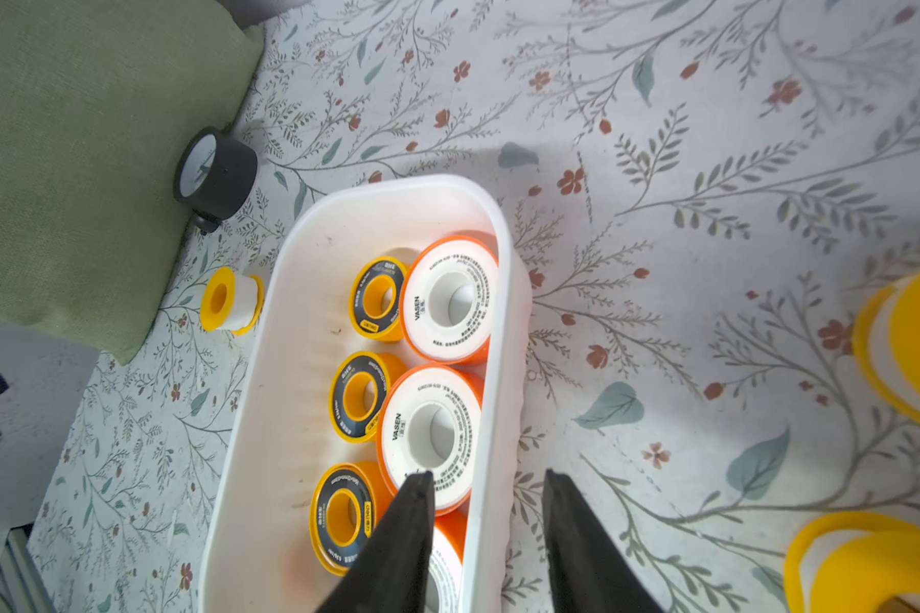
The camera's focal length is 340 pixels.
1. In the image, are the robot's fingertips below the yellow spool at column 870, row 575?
No.
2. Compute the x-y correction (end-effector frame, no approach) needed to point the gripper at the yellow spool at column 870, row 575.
Aligning the claw with the yellow spool at column 870, row 575 in the gripper frame takes 0.121m right and 0.034m down.
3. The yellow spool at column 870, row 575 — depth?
From the look of it, the yellow spool at column 870, row 575 is 0.109m from the camera.
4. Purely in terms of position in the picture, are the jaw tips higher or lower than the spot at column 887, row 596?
The jaw tips are higher in the picture.
